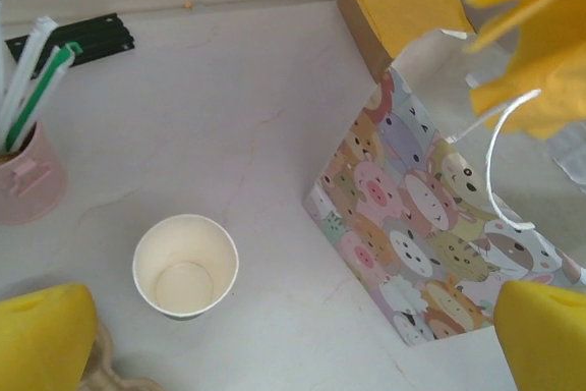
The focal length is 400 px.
[INFO] gripper lateral delta to the bag at <409, 236>: Right: 105 millimetres
[INFO] the cup at <186, 267> offset from the jaw tips along pointing direction: 273 millimetres
[INFO] TCP approach distance the bag at <409, 236>: 220 millimetres
[INFO] TCP lateral offset to the cup at <186, 267>: Left: 115 millimetres
